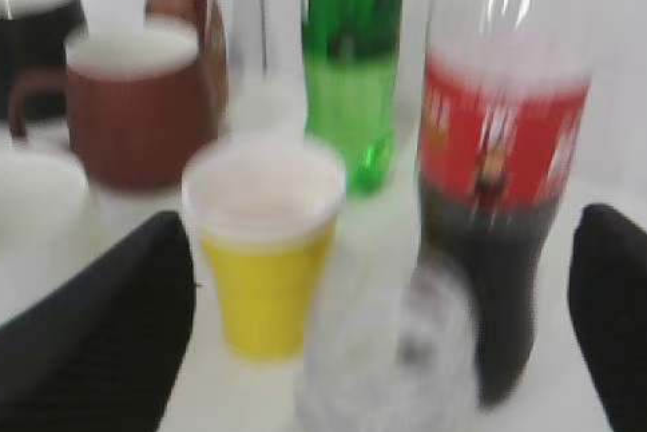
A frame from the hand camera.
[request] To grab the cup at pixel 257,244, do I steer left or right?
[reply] Left.
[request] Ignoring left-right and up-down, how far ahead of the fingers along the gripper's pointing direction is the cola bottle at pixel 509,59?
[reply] ~13.3 cm.
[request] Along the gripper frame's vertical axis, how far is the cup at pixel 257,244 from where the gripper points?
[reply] 10.6 cm down.
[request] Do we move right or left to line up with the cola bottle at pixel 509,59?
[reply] Right.
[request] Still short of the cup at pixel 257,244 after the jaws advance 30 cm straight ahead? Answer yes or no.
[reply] No.
